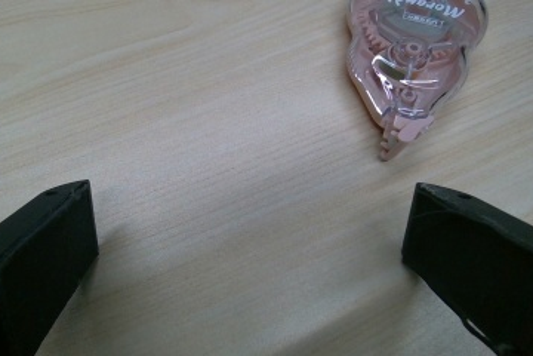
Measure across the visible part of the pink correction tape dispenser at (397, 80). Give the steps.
Real size: about 4.0 cm
Edges: (353, 80), (464, 80)
Apparent size = 464 - 353 = 111 px
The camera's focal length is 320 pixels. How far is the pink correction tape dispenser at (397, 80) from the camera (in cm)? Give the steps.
Depth = focal length * real size / apparent size = 320 * 4.0 / 111 = 11.5 cm
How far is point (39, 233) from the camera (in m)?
0.063
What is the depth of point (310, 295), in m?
0.091
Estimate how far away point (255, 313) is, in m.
0.089
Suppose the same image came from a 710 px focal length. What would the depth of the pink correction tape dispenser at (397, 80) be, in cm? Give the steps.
Depth = focal length * real size / apparent size = 710 * 4.0 / 111 = 25.6 cm
